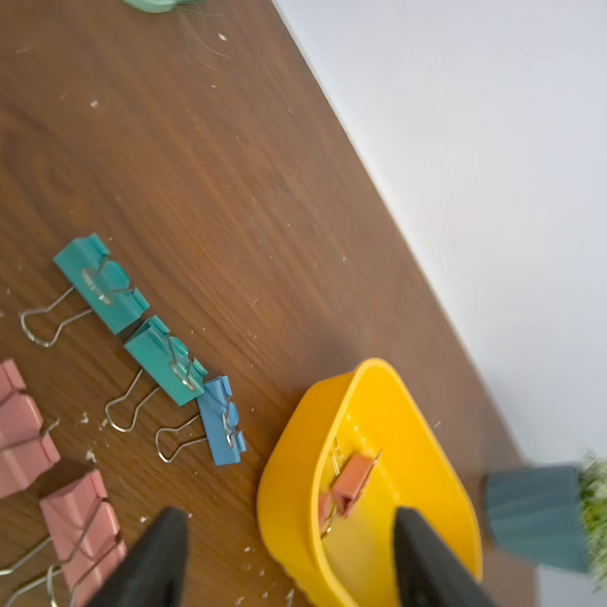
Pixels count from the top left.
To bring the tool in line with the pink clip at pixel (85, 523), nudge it left.
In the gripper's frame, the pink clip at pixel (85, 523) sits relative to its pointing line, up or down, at 3 in down.
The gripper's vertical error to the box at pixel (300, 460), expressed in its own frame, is 4 in down.
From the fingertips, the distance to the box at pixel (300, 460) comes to 6 in.
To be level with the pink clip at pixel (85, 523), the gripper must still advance 2 in.
